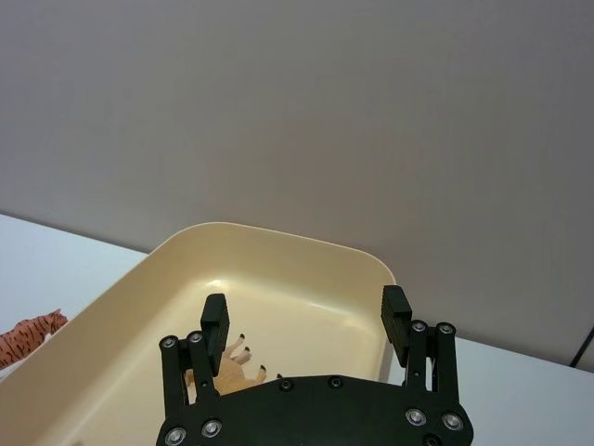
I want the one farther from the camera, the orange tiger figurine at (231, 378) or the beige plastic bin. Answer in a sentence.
I think the beige plastic bin.
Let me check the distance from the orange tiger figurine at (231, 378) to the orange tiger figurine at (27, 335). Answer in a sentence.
They're about 0.196 m apart.
